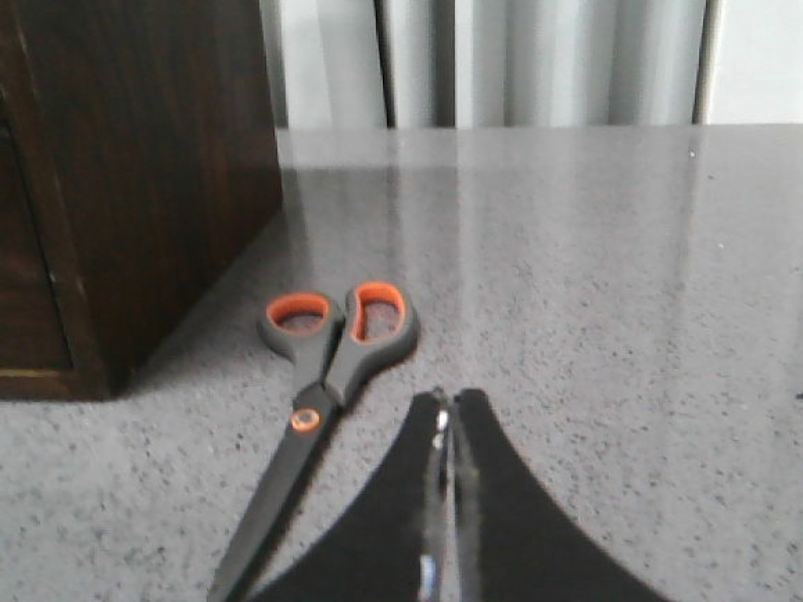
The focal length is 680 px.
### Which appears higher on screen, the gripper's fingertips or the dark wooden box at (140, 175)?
the dark wooden box at (140, 175)

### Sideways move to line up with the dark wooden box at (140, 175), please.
136 mm left

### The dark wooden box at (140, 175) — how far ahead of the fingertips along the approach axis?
~202 mm

